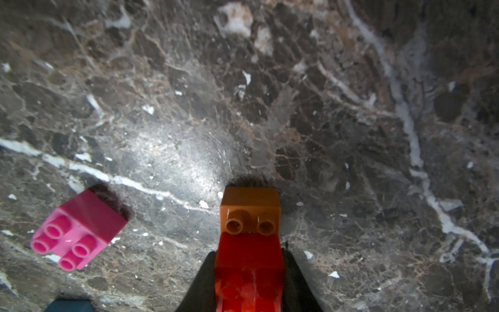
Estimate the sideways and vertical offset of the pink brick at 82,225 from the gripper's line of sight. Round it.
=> 9cm to the left, 1cm up
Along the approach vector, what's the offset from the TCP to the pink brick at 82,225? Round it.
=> 1cm
